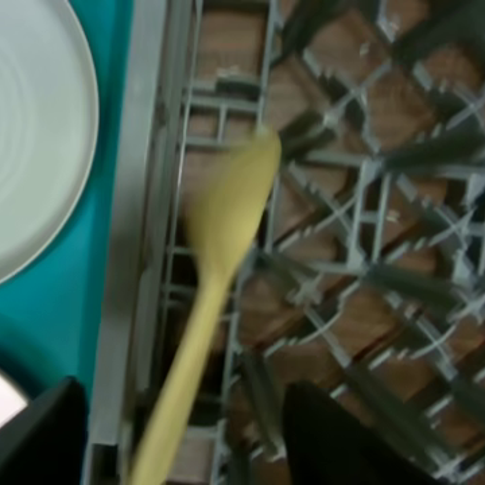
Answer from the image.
find the forward offset of the dishwasher rack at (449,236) from the fingertips along the tool axis
In centimeters, please.
12.1
How far left or right of the fingertips is the dishwasher rack in centimeters? Count right as positive.
12.8
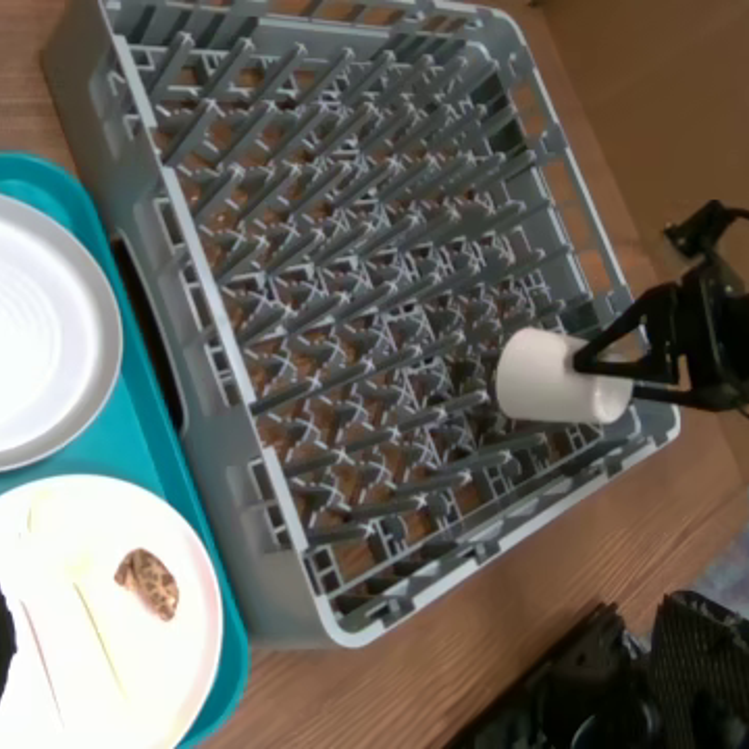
find the forward offset of the small brown food scrap from the fingertips along the tool axis
In centimeters, please.
26.3
How far left or right of the fingertips is the small brown food scrap in centimeters? Positive means right.
-12.1
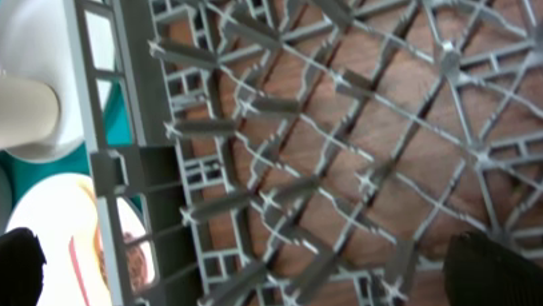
find the forward offset of the large grey plastic dishwasher rack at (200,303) from the fingertips along the tool axis
In centimeters, please.
9.9
How far left or right of the fingertips is the white cup at (2,104) in centimeters? Count right as positive.
-19.8
